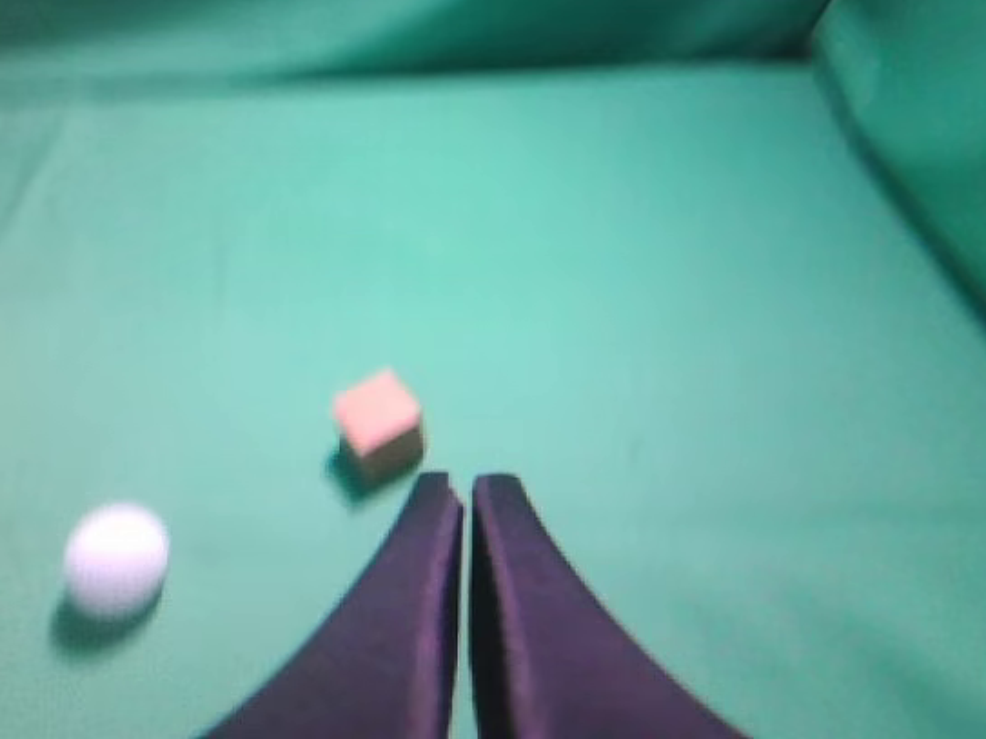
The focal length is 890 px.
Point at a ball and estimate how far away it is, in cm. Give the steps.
Position in the image: (118, 547)
Edges: (116, 503), (116, 620)
Size in pixels = 620 - 503 = 117 px
True size ≈ 4.7 cm
Depth = focal length · true size / size in pixels = 890 · 4.7 / 117 = 35.8 cm
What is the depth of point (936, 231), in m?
0.490
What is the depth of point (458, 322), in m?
0.472
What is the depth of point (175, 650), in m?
0.354
